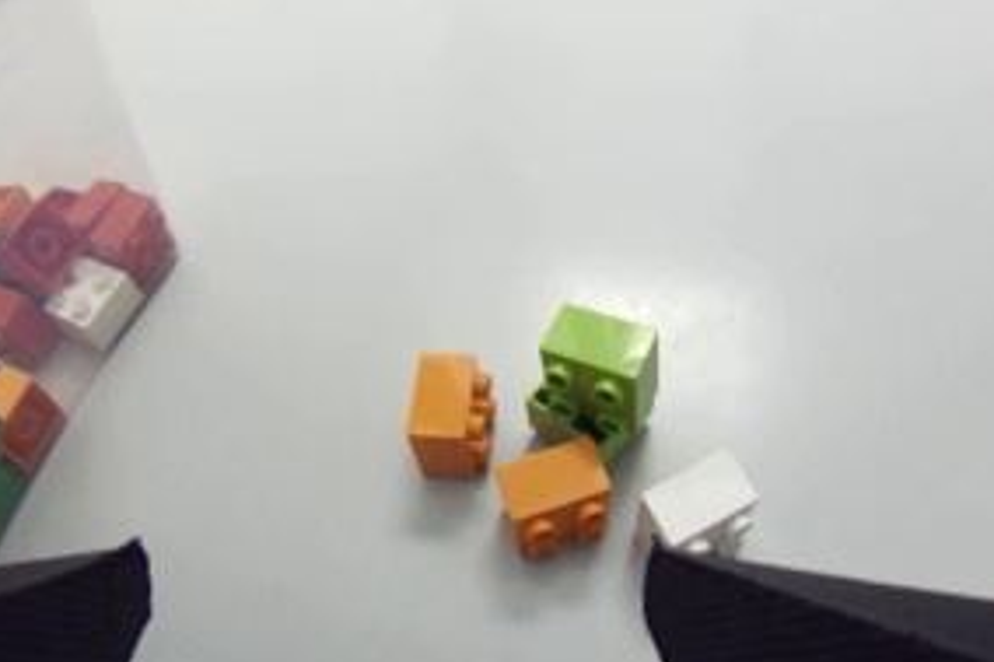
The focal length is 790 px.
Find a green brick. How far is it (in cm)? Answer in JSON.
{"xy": [600, 373], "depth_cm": 22.4}
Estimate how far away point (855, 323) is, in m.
0.271
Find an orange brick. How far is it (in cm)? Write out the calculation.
Pixel: (446, 411)
Edges: (449, 352), (449, 481)
Span in the image = 481 - 352 = 129 px
Physical span ~ 4.4 cm
Depth = focal length * physical span / span in the image = 790 * 4.4 / 129 = 26.9 cm
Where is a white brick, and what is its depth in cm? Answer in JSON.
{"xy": [701, 506], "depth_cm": 21.8}
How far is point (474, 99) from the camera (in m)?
0.382
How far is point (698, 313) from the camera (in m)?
0.289
